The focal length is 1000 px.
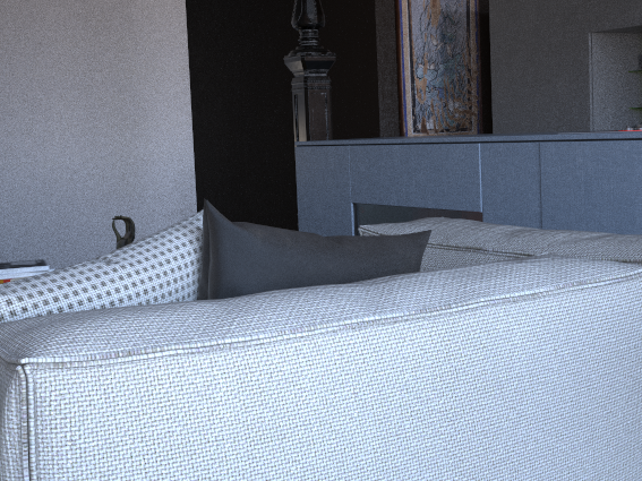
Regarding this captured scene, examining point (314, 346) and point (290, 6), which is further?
point (290, 6)

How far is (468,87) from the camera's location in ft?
25.6

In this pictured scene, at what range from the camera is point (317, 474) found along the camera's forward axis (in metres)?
1.26

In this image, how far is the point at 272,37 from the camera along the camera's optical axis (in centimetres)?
883

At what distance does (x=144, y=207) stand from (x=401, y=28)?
2.38 metres

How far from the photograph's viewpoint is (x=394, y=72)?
24.7ft

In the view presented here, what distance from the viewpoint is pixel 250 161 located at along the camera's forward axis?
9.42m

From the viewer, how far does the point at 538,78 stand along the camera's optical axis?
6551 mm

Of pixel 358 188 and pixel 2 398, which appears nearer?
pixel 2 398

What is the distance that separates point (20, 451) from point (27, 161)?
5.35 metres

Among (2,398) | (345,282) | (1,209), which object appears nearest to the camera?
(2,398)

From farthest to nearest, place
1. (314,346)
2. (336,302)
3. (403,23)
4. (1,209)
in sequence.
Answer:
(403,23)
(1,209)
(336,302)
(314,346)

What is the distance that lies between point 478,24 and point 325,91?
3218mm

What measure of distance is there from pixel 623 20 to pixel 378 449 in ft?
16.8

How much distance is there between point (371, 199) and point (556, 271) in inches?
104

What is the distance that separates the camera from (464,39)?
306 inches

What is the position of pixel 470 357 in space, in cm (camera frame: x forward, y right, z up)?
(139, 21, -16)

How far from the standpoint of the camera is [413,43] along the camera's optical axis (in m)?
7.53

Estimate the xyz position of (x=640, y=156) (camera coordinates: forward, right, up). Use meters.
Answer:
(2.92, 0.94, 0.25)

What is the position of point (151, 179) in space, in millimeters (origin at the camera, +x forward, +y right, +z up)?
(6617, -1116, 403)

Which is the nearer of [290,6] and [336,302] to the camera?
[336,302]

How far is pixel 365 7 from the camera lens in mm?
7510

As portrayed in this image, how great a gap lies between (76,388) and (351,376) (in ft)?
1.17
